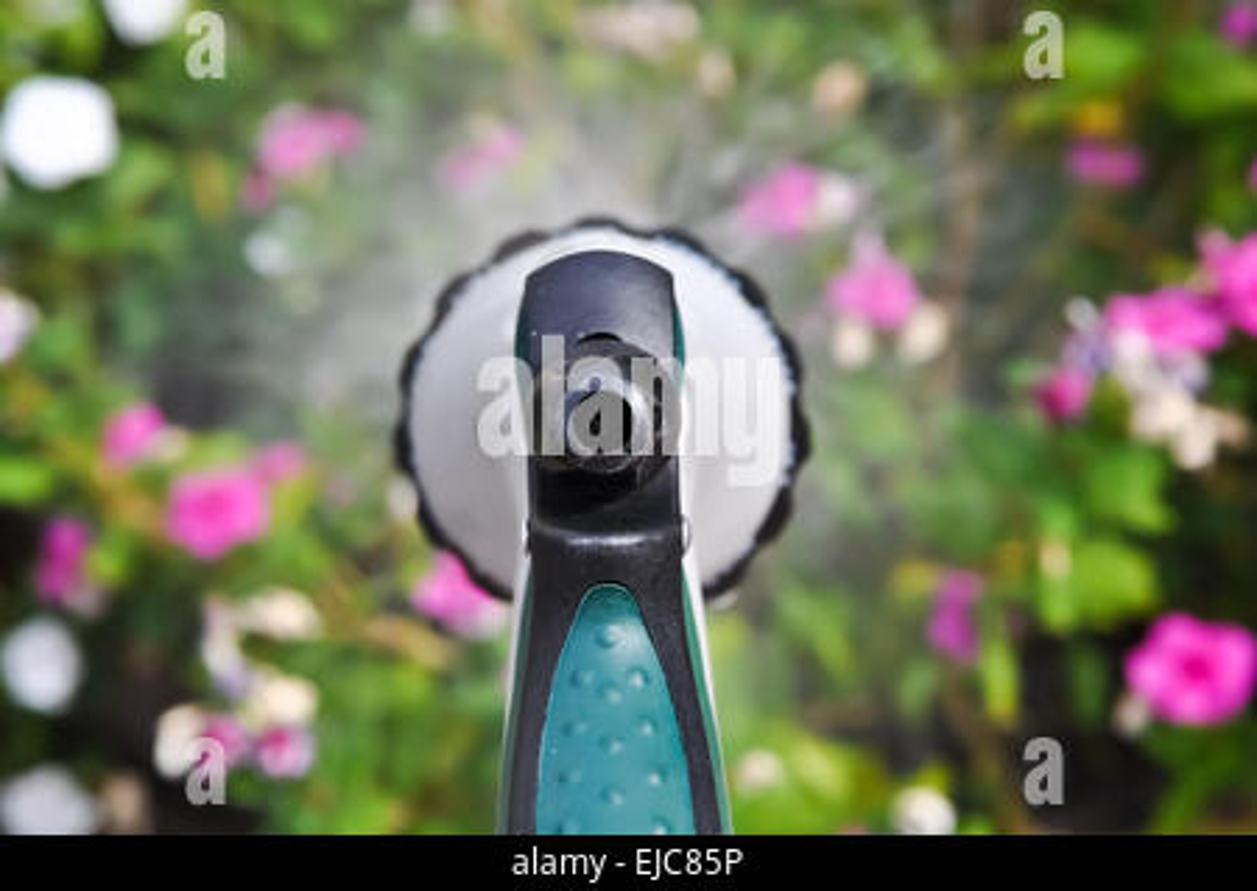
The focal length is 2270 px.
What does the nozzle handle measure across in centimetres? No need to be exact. 3
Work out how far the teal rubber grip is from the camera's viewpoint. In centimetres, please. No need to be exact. 37
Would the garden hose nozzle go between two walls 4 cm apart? No.
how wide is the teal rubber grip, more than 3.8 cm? No.
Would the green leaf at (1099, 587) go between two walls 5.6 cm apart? Yes.
